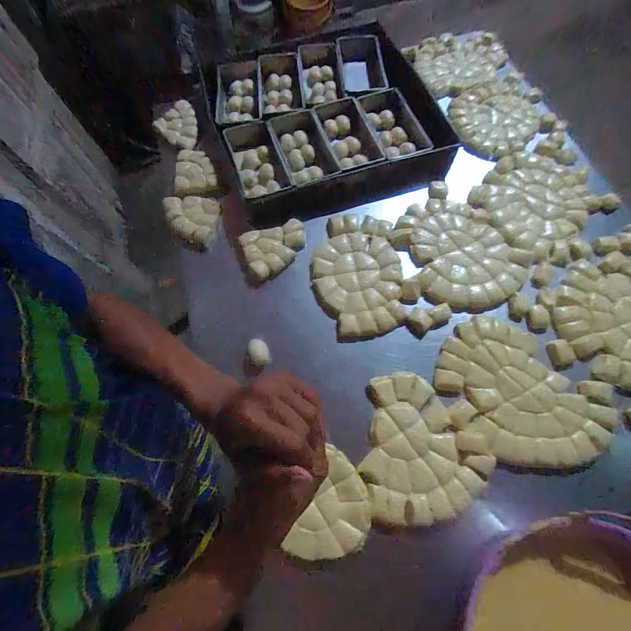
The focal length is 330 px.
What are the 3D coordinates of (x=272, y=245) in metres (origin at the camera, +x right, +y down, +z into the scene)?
(-0.082, -0.133, 0.631)

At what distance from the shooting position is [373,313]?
0.585 meters

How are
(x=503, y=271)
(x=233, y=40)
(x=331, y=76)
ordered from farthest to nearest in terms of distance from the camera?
(x=233, y=40) > (x=331, y=76) > (x=503, y=271)

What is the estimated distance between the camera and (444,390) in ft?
1.767

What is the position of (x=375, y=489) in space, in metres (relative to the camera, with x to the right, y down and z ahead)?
(0.087, 0.252, 0.482)

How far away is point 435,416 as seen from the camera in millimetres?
520

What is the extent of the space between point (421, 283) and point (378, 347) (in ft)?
0.470

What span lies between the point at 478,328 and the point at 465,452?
0.656ft

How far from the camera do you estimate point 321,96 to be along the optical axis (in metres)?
0.779

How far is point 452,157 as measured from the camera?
0.664 metres

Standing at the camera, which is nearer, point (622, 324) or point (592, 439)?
point (592, 439)

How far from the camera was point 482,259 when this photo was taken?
2.015 feet

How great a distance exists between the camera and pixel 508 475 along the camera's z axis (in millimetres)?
497

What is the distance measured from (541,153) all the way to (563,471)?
0.609 metres

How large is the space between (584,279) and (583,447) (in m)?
0.289

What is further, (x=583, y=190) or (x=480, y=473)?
(x=583, y=190)

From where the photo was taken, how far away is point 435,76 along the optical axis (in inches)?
30.25

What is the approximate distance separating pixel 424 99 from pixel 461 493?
81.8 cm

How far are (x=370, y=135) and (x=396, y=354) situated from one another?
46.6 cm

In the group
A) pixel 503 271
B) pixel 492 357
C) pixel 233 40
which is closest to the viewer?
pixel 492 357

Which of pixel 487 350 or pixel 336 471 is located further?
pixel 487 350

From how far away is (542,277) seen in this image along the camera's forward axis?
59.4 cm

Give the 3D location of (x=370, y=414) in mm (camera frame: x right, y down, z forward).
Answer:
(87, 157, 527)
